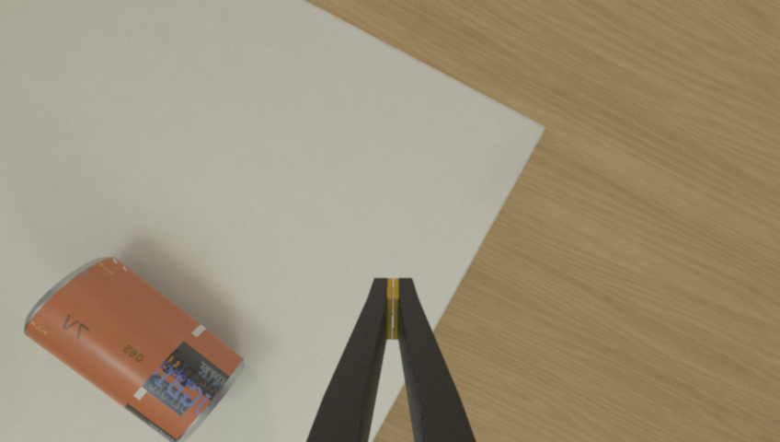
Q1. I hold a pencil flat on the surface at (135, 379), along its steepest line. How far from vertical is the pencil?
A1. 80 degrees

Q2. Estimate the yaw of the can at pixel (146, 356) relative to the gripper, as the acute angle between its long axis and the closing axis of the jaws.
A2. 41 degrees

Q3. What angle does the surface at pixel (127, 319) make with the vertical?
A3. 39 degrees

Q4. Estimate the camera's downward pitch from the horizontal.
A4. 79 degrees

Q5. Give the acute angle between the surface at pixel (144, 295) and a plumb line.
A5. 3 degrees

